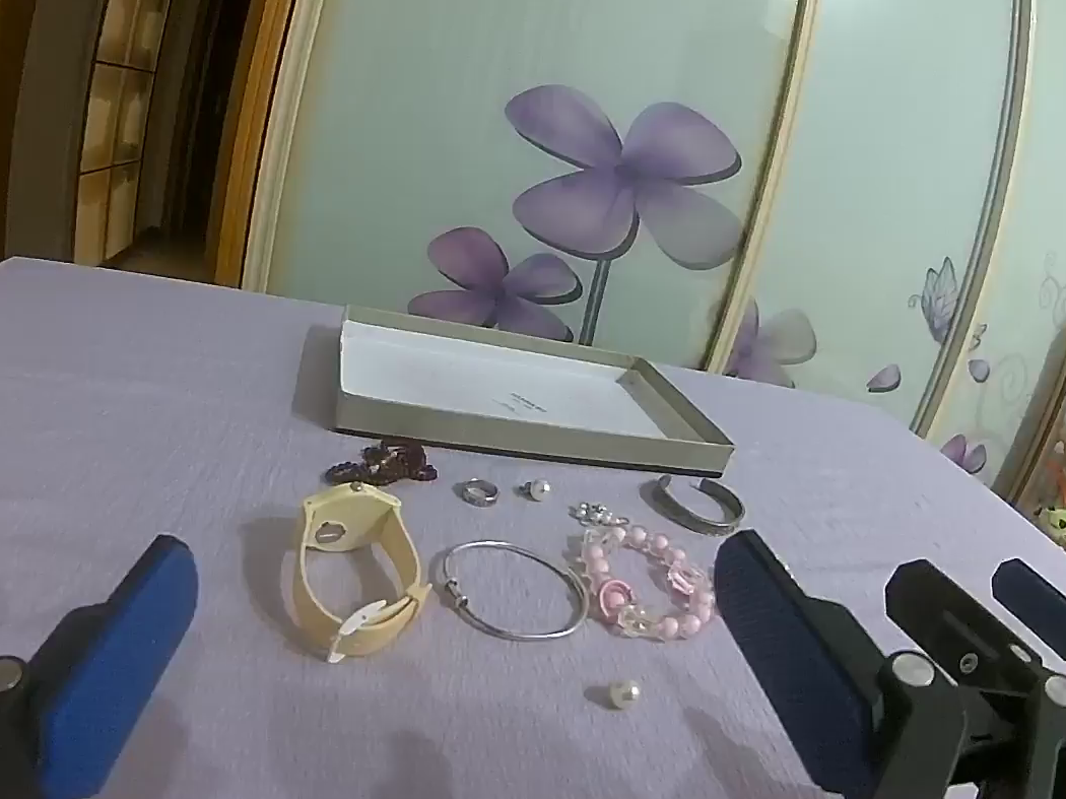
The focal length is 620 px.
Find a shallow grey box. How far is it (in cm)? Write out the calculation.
Location: (430, 381)
Opposite edges: (339, 368), (711, 421)
Size in the image = √((711 − 339)² + (421 − 368)²) = 376 px
Physical size ≈ 30.7 cm
Distance from the camera = focal length × physical size ÷ size in the image = 620 × 30.7 ÷ 376 = 50.6 cm
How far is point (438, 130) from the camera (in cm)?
88.6
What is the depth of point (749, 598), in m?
0.096
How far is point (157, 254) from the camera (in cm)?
329.8
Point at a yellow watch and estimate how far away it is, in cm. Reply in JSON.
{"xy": [346, 519], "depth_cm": 26.7}
